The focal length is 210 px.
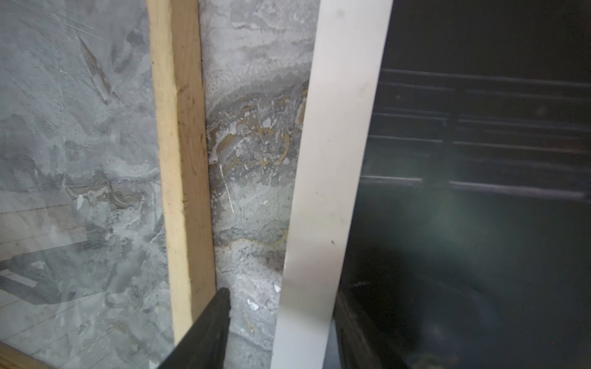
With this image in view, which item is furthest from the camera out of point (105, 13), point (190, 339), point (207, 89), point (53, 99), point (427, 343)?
point (53, 99)

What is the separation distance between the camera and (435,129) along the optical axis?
7.7 centimetres

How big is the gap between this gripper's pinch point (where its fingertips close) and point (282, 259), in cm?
1.8

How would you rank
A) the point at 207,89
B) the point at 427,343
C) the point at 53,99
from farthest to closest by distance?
1. the point at 53,99
2. the point at 207,89
3. the point at 427,343

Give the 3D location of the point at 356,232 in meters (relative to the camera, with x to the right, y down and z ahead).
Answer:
(0.032, 0.021, 0.087)

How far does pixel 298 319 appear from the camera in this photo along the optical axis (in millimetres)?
95

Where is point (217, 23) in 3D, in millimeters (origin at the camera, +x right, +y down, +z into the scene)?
(-33, -78, 109)

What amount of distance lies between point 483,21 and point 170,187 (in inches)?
5.54

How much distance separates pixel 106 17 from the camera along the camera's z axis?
136mm

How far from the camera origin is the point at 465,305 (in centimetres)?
7.9

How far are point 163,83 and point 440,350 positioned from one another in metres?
0.164

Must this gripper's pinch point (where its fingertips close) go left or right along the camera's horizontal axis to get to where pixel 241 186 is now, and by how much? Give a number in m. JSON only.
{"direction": "left", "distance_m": 0.021}

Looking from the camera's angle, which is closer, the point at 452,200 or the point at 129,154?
the point at 452,200

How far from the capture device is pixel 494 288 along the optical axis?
0.075m

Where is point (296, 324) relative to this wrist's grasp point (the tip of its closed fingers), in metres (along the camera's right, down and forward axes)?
(0.008, 0.012, 0.001)

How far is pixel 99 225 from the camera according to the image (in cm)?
15.6

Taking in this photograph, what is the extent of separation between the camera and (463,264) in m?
0.078

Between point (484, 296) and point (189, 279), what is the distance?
127mm

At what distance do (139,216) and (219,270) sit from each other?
0.223ft

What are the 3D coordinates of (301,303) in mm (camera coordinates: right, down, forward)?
(9, 52, 93)

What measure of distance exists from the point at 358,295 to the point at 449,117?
76mm

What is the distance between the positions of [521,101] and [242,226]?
122mm

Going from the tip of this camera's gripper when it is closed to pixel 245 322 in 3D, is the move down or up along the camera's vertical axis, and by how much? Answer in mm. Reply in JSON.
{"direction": "down", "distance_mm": 26}

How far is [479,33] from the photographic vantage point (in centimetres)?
7.1

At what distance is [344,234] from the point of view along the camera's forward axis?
8.6 centimetres

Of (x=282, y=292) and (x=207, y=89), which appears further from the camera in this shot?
(x=207, y=89)
